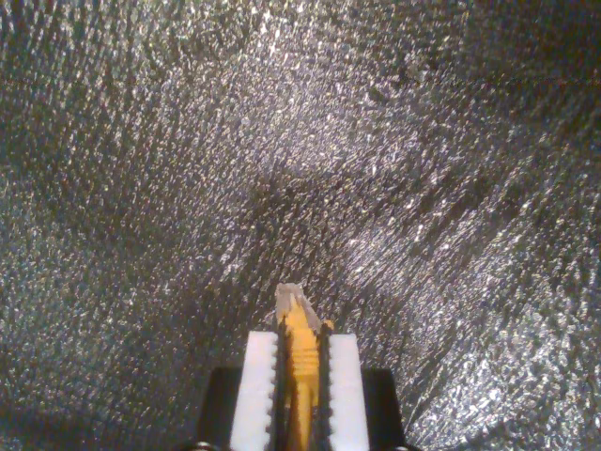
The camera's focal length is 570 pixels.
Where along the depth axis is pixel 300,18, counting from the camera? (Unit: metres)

From where the picture was taken, pixel 300,18 is about 0.34 metres away.

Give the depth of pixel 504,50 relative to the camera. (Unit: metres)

From the viewpoint of this photo, pixel 504,50 is 0.33 metres away.

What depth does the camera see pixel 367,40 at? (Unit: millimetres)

The range from the camera to pixel 367,40 is 338 millimetres.

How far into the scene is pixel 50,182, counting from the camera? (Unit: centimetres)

Pixel 50,182 sits 35 centimetres from the camera.

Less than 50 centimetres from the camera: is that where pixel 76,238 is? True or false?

true

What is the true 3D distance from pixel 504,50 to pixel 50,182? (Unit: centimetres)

Pixel 50,182 lies at a distance from pixel 504,50 of about 28 centimetres.

